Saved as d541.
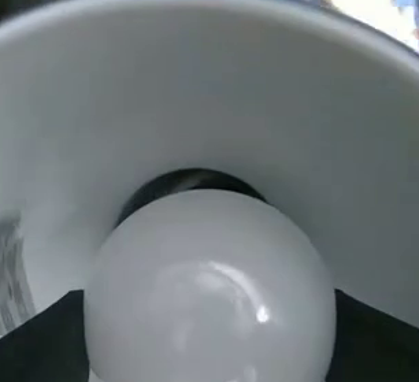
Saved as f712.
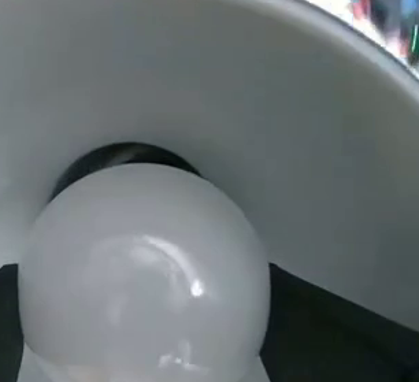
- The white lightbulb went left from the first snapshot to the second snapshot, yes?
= yes
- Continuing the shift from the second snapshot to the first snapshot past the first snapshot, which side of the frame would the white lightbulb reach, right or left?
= right
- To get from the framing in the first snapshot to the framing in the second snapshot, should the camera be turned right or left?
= right
